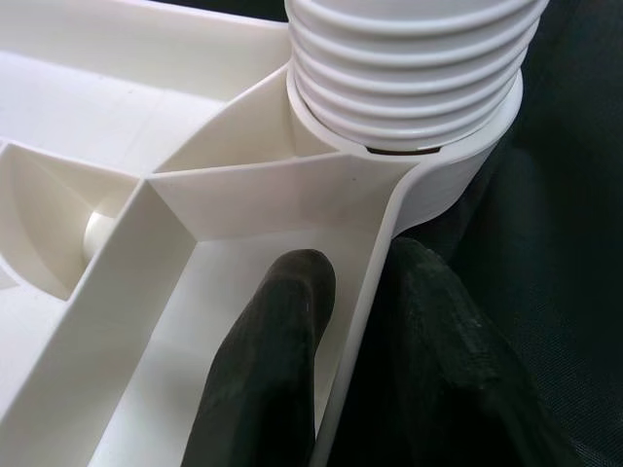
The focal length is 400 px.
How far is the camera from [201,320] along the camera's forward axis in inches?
4.85

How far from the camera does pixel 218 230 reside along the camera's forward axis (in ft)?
0.431

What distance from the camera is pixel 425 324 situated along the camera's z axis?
6.4 centimetres

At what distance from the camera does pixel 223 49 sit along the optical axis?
0.457ft

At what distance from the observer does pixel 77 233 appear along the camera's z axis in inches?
5.39

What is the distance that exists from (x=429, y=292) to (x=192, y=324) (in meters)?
0.082

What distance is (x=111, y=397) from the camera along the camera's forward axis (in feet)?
0.376

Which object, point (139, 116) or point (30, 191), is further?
point (139, 116)

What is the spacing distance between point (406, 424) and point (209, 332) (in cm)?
7.1

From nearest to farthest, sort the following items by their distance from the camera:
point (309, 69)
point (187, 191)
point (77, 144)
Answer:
1. point (309, 69)
2. point (187, 191)
3. point (77, 144)

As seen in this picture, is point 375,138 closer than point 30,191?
Yes

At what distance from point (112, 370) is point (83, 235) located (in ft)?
0.174

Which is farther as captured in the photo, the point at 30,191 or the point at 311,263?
the point at 30,191

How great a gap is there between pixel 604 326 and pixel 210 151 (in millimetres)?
125

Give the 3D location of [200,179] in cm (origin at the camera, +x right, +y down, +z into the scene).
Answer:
(-3.2, -1.4, 10.9)

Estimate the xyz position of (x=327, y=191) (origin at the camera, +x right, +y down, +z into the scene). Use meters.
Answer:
(0.003, -0.011, 0.107)

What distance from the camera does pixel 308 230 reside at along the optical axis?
129 mm

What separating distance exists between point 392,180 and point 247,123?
54 millimetres

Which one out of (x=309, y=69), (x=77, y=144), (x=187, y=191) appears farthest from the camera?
(x=77, y=144)

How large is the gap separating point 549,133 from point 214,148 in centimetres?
11.4

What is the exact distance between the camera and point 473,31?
0.064 meters

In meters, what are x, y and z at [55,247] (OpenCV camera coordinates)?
(-0.086, 0.005, 0.130)

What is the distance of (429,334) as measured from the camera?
0.062 metres
